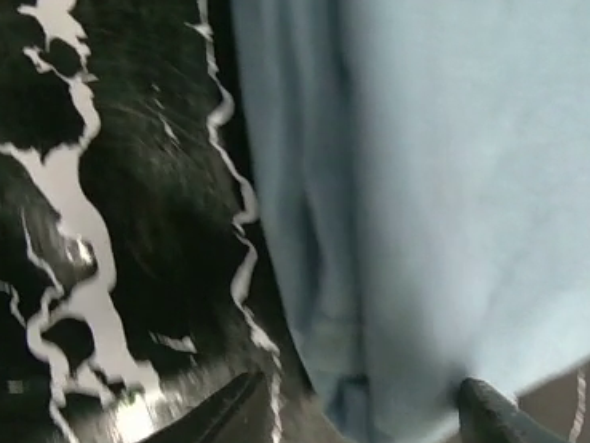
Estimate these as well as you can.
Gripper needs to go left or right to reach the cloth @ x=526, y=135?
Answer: Right
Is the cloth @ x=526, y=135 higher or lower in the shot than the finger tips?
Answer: Higher
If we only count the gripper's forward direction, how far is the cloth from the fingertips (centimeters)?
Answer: 4.9 centimeters
